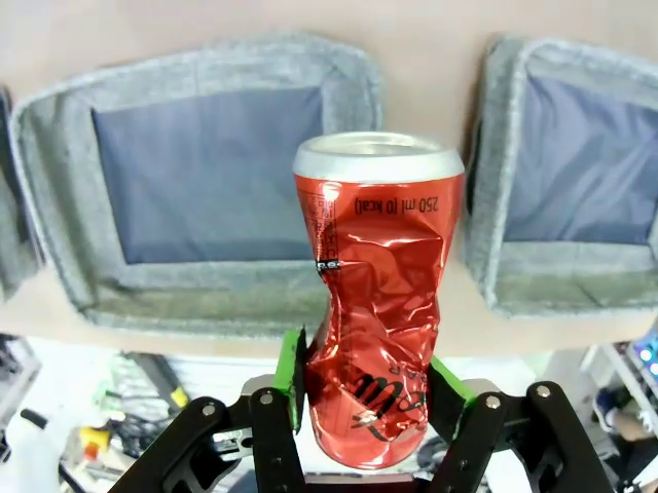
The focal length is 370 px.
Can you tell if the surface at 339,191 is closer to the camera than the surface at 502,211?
Yes.

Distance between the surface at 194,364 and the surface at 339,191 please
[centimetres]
62.3 centimeters.

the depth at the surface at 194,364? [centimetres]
63.2 centimeters.

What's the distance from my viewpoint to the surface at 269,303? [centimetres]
35.3 centimeters.

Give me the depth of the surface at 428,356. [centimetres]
11.7 centimeters.

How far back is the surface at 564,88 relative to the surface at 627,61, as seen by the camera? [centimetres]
7.4 centimeters.

